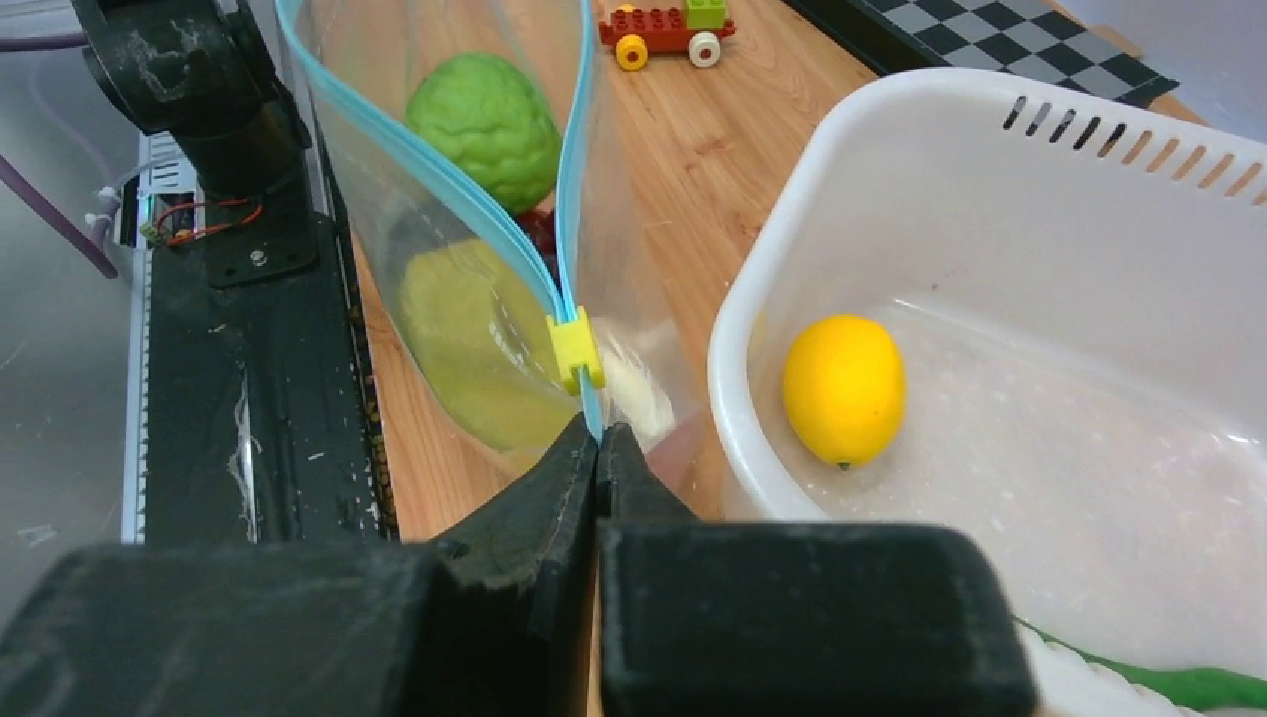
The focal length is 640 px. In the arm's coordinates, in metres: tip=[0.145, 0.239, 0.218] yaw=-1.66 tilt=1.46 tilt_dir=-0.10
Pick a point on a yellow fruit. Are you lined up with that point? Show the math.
Yellow fruit: at (841, 369)
Going straight down, the gripper lands at: (601, 432)
Error right in the picture: about 0.124 m
Error up in the picture: about 0.109 m
Picture right, in the arm's axes = (cos(yaw), sin(yaw)) = (cos(-1.66), sin(-1.66)) = (-0.089, -0.996)
Picture up, in the arm's axes = (-sin(yaw), cos(yaw)) = (0.996, -0.089)
Move = error right * picture right + error up * picture up = 0.124 * (-0.089, -0.996) + 0.109 * (0.996, -0.089) = (0.098, -0.133) m
Target = tip + move = (0.145, 0.239) + (0.098, -0.133) = (0.243, 0.106) m
Distance to move = sqrt(0.098^2 + (-0.133)^2) = 0.165 m
Lined up (within 0.02 m)? 0.165 >= 0.02, so no
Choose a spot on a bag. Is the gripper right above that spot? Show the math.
Bag: at (459, 85)
Going straight down, the gripper lands at: (601, 432)
Error right in the picture: about -0.058 m
Error up in the picture: about 0.158 m
Picture right, in the arm's axes = (cos(yaw), sin(yaw)) = (cos(-1.66), sin(-1.66)) = (-0.089, -0.996)
Picture up, in the arm's axes = (-sin(yaw), cos(yaw)) = (0.996, -0.089)
Move = error right * picture right + error up * picture up = -0.058 * (-0.089, -0.996) + 0.158 * (0.996, -0.089) = (0.163, 0.044) m
Target = tip + move = (0.145, 0.239) + (0.163, 0.044) = (0.308, 0.283) m
Distance to move = sqrt(0.163^2 + 0.044^2) = 0.169 m
Lined up (within 0.02 m)? 0.169 >= 0.02, so no
